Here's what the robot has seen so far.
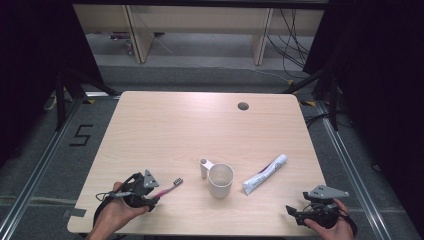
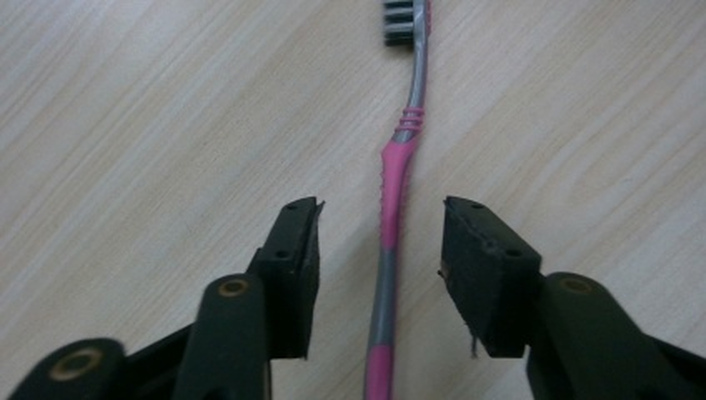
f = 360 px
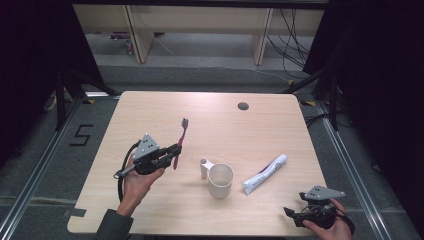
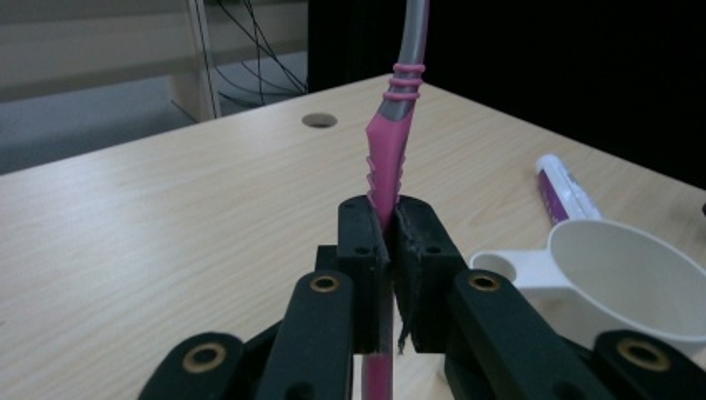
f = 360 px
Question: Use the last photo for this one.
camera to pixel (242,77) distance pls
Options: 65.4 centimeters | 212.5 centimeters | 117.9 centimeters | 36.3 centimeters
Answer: 212.5 centimeters

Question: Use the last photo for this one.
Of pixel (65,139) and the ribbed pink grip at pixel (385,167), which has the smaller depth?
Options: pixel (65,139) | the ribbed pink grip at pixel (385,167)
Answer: the ribbed pink grip at pixel (385,167)

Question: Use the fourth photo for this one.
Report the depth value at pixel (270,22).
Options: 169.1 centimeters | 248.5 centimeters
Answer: 169.1 centimeters

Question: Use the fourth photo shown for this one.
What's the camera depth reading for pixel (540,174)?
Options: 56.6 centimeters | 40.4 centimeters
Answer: 40.4 centimeters

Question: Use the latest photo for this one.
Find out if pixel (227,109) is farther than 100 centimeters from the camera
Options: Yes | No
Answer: Yes

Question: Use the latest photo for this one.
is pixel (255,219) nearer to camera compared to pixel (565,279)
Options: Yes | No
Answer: No

